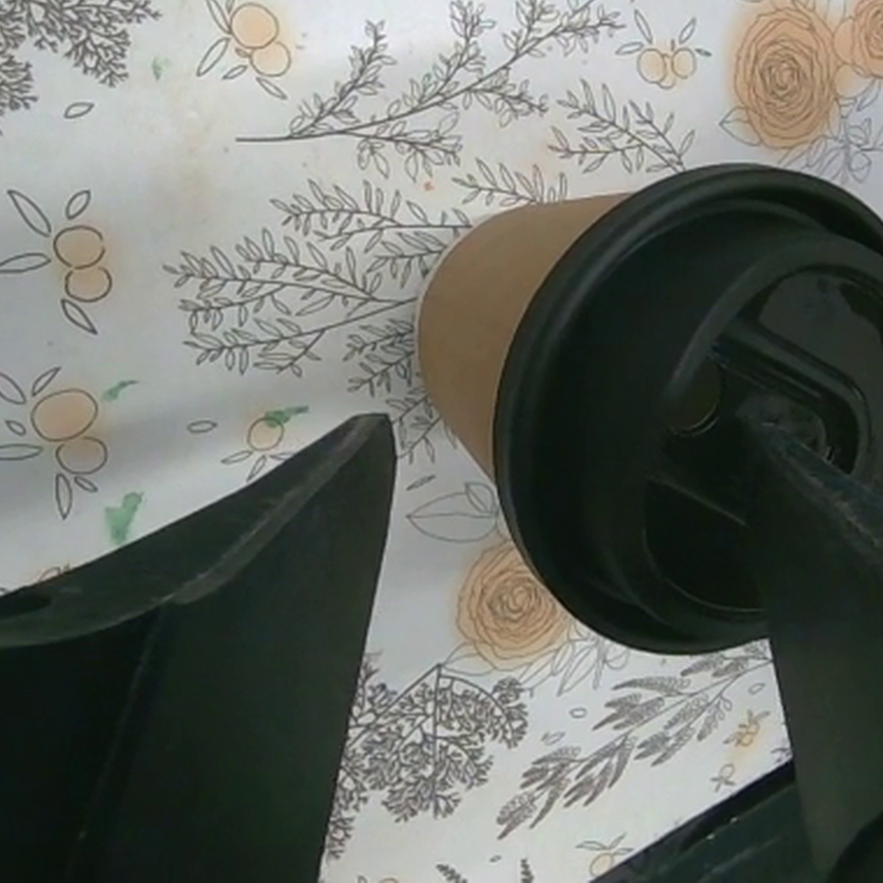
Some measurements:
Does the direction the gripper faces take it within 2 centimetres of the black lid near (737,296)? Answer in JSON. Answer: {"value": false}
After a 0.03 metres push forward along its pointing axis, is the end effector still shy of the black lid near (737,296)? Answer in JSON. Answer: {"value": false}
